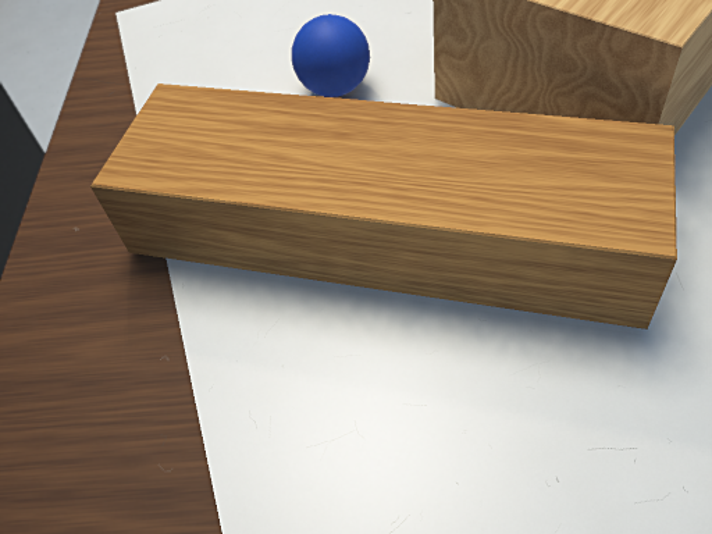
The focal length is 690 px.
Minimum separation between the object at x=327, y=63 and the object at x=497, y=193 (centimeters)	4
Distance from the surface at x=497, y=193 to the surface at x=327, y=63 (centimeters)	14
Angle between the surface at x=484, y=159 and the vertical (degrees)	90
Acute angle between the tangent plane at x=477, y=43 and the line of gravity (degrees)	0
